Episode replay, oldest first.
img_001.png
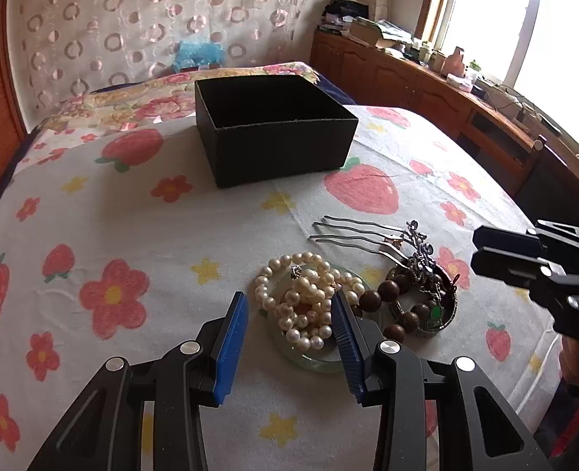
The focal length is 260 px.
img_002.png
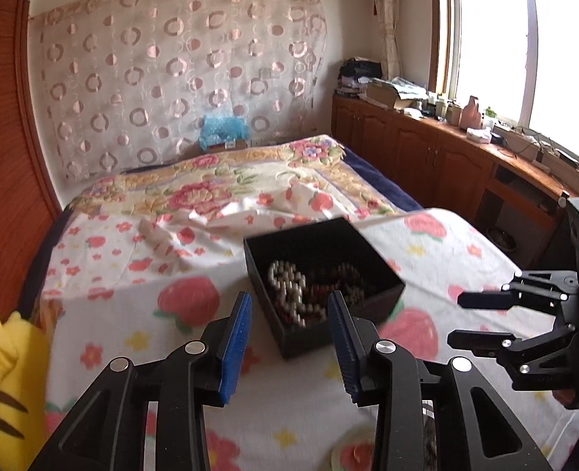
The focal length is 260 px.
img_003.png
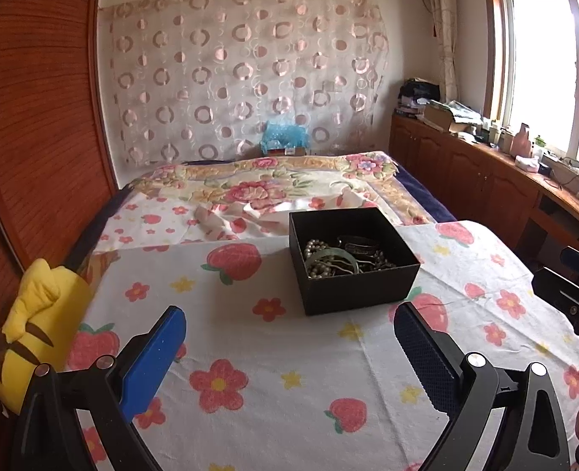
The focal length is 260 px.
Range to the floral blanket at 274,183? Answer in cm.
120.0 cm
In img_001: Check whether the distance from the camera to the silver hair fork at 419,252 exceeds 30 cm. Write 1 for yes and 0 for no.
0
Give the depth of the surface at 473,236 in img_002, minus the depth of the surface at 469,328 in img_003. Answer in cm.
13.6 cm
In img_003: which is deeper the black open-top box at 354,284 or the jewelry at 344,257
the jewelry
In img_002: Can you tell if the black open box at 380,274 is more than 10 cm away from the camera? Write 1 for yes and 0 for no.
1
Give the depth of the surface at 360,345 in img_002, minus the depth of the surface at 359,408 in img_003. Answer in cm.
-10.2 cm
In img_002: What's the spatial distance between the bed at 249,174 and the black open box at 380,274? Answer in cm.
97.7 cm
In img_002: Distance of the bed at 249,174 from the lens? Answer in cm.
114.1 cm
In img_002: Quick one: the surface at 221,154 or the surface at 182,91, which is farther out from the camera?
the surface at 182,91
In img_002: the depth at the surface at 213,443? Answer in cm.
15.6 cm
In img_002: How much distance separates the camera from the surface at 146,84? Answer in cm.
138.5 cm
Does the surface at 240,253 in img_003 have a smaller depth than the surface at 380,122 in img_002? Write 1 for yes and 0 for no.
1
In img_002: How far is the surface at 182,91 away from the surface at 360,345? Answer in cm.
197.6 cm
